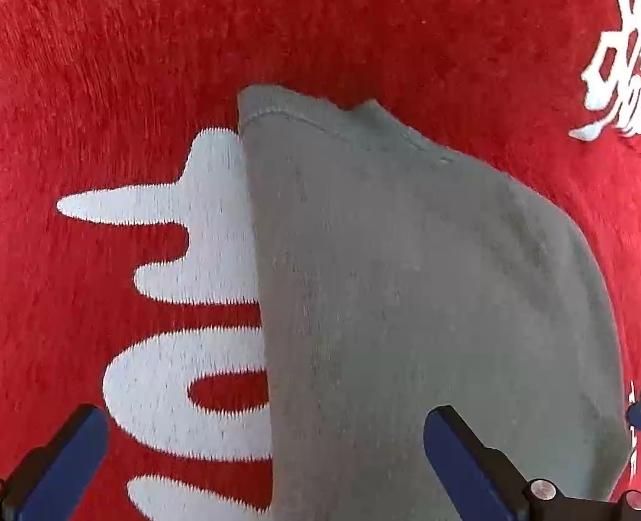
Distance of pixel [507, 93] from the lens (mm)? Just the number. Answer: 220
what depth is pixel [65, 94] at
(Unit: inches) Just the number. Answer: 6.0
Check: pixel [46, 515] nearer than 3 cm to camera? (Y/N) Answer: N
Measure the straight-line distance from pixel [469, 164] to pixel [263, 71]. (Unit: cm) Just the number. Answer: 13.2
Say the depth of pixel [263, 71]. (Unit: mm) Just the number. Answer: 183
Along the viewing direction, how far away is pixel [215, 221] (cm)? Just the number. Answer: 19.1
